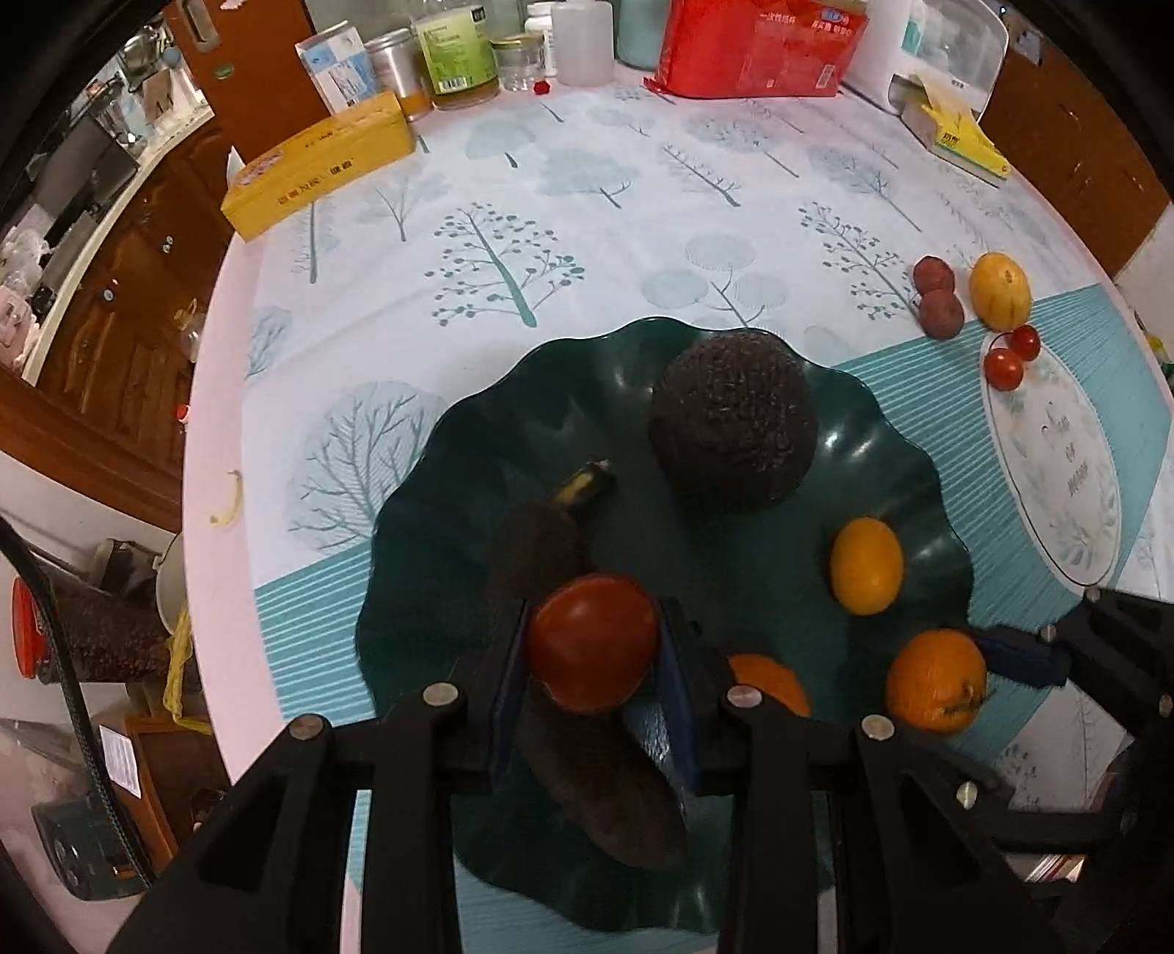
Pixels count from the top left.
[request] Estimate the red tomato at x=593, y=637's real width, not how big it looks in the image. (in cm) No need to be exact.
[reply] 3 cm.
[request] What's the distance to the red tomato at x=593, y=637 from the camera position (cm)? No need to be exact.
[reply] 10 cm.
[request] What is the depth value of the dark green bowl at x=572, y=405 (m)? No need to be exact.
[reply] 0.18 m.
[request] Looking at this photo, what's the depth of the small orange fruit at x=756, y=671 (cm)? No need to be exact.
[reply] 12 cm.
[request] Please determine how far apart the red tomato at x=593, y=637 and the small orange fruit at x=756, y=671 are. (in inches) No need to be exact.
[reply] 2 in.
